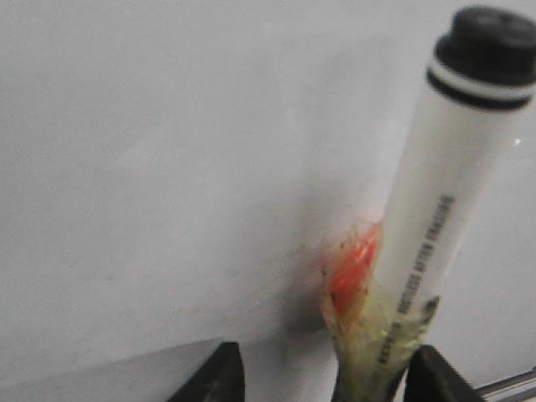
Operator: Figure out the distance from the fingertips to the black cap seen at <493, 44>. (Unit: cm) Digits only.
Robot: 7.9
